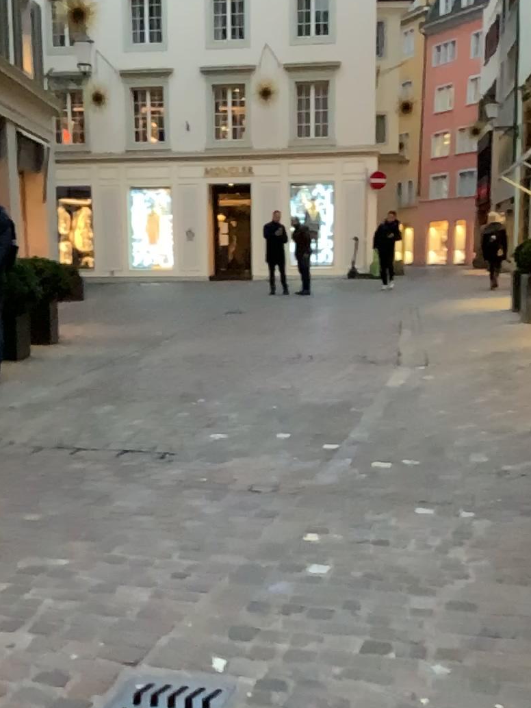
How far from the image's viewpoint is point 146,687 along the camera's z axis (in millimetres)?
2891

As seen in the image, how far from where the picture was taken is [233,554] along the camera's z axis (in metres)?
4.01

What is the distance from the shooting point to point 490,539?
4209mm

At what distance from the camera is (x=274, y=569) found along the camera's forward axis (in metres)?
3.85

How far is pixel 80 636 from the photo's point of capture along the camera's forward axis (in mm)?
3232

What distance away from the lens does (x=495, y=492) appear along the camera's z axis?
4.87 metres
